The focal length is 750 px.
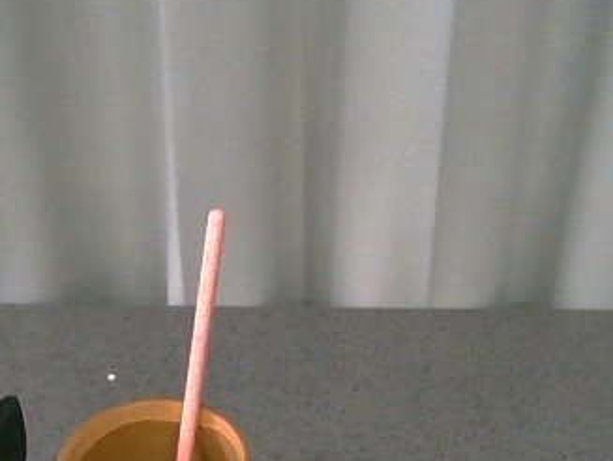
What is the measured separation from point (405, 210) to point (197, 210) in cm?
16.8

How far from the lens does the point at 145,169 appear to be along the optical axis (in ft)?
2.053

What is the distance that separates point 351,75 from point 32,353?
1.090ft

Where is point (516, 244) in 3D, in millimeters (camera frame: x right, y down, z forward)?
(178, 12, 651)

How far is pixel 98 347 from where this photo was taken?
1.945 ft

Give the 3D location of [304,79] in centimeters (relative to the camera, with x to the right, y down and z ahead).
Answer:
(-0.2, -11.7, 58.5)

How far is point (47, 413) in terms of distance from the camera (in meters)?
0.522

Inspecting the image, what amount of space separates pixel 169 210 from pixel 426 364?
0.239m

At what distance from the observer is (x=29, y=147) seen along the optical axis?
58.4cm

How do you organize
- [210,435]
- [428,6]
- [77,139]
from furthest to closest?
[77,139]
[428,6]
[210,435]

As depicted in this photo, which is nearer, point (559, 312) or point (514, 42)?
point (514, 42)

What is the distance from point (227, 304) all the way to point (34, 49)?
26.4cm

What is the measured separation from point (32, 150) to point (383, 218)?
0.947ft

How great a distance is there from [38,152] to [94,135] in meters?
0.048

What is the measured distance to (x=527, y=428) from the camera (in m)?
0.522

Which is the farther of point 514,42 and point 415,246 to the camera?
point 415,246

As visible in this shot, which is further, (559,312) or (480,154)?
(559,312)

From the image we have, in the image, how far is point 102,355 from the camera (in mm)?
583

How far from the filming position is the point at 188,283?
642 millimetres

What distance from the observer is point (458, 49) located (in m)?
0.538

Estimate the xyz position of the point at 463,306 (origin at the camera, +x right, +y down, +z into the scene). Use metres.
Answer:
(0.137, 0.067, 0.663)

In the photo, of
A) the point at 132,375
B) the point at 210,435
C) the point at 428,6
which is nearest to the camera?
the point at 210,435

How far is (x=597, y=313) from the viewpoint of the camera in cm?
65.1
